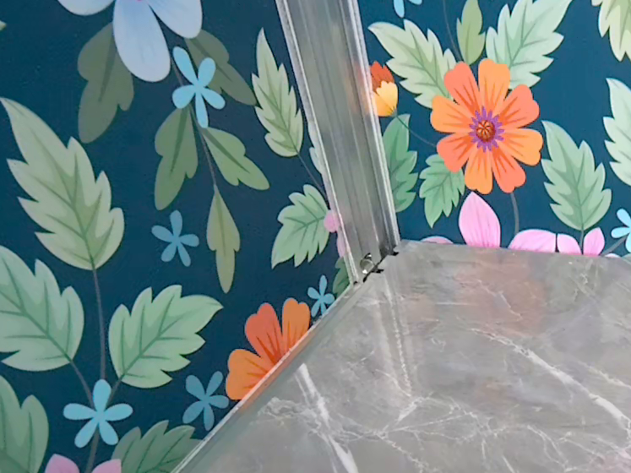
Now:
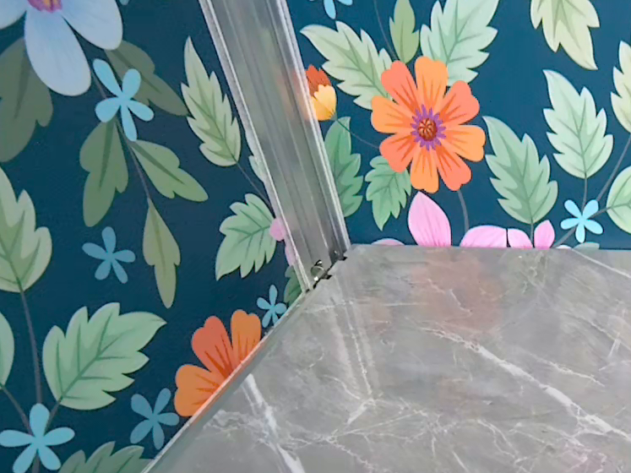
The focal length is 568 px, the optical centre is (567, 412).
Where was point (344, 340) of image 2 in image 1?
[394, 336]
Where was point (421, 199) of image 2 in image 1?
[474, 200]
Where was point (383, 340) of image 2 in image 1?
[434, 339]
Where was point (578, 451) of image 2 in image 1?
[628, 465]
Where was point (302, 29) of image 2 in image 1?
[370, 26]
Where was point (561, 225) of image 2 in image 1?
[611, 233]
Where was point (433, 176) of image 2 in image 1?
[488, 178]
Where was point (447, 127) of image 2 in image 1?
[505, 129]
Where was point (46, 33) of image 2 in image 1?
[132, 19]
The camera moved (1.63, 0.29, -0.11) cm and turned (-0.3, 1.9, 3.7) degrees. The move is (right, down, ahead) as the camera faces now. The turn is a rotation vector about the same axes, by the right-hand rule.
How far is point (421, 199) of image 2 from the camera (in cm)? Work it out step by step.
Match in image 1: (474, 200)
Lens distortion: small, but non-square pixels can throw off triangulation
Estimated depth ≈ 45.4 cm
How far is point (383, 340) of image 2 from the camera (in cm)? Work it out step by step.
Match in image 1: (434, 339)
Lens distortion: small
With the camera's turn undone = (434, 339) rotated by (0.3, -1.9, -3.7) degrees = (409, 345)
Disparity in x = 409 - 383 = 26 px
Pixels from centre = 409 - 567 = -158 px
Depth = (focal length × move right - pixels from centre × move ahead) / disparity = (568 × 1.63 - (-158) × (-0.11)) / 26 = (925.84 - 17.38) / 26 = 908.46 / 26 = 34.9 cm
